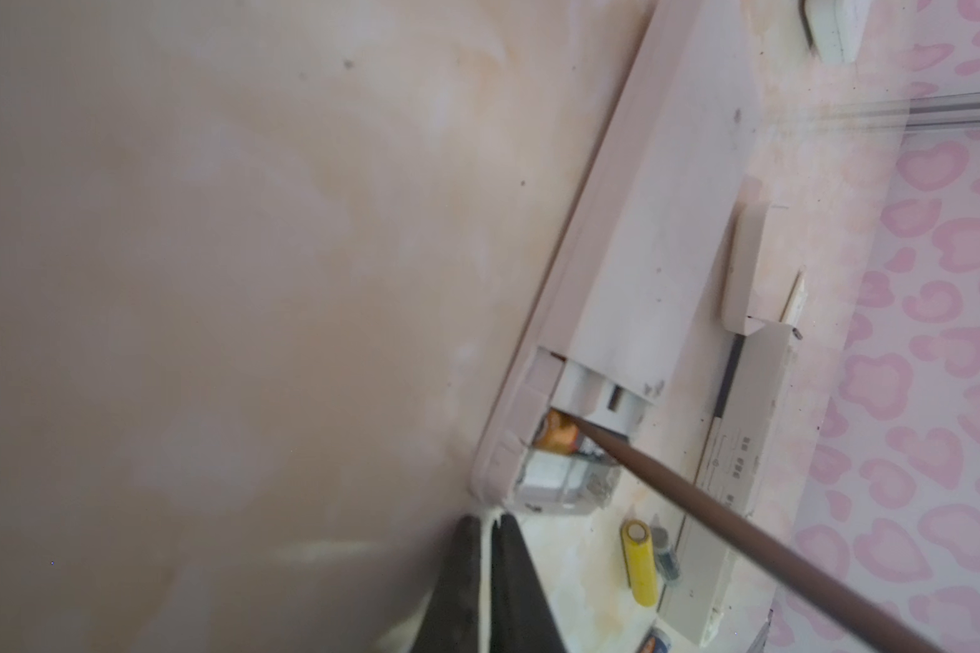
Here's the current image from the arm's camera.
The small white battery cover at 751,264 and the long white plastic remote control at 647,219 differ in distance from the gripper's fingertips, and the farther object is the small white battery cover.
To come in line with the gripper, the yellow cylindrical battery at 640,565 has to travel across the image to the left.
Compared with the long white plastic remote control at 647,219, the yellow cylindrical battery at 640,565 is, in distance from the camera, farther.
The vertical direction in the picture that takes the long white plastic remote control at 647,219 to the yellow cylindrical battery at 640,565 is down.
